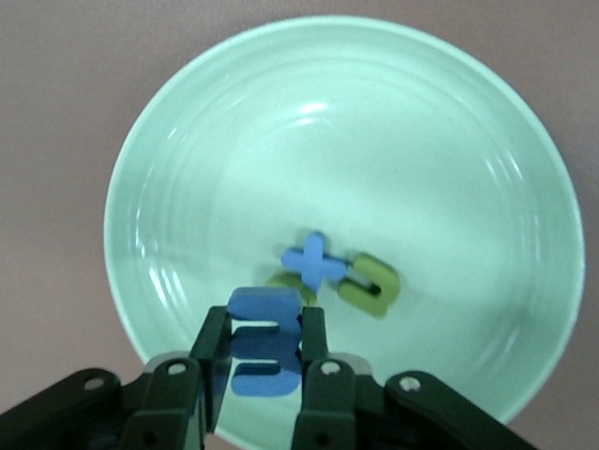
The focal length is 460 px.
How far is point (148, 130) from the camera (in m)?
0.199
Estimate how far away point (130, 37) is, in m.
0.218
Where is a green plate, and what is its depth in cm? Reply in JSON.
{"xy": [357, 129], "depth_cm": 20.4}
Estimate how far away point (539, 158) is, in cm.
17.5
